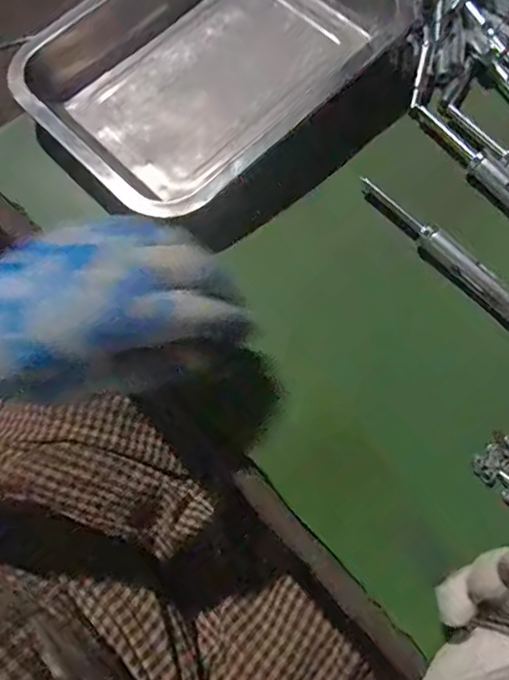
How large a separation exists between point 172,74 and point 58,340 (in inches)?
10.48

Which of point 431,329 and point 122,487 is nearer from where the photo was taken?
point 431,329

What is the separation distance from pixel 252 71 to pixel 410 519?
37.6cm

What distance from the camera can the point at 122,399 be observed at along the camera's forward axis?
0.470 meters

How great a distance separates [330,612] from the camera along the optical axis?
14.84 inches

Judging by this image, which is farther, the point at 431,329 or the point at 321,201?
the point at 431,329

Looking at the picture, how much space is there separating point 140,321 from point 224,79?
0.833ft

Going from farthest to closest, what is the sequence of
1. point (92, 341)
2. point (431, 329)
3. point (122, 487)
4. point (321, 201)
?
point (122, 487)
point (431, 329)
point (321, 201)
point (92, 341)

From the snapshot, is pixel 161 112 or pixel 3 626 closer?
pixel 3 626

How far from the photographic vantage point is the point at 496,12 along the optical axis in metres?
0.380

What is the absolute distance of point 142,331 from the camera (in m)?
0.241

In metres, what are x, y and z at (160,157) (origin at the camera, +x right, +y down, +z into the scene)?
(-0.069, -0.134, 0.383)

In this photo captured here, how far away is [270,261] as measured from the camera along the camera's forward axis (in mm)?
378

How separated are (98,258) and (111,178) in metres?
0.128

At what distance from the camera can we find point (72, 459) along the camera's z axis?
451mm

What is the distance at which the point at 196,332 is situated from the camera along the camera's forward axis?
0.847ft

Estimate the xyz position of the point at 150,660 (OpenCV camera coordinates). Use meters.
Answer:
(-0.070, 0.216, 0.350)

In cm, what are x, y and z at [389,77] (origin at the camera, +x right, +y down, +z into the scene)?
(10.1, -19.6, 37.7)

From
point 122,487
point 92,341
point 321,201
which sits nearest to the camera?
point 92,341

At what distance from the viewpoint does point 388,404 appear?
0.423 metres

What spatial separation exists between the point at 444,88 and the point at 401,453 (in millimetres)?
289

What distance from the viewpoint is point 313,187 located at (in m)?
0.367

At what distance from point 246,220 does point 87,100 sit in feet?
0.530
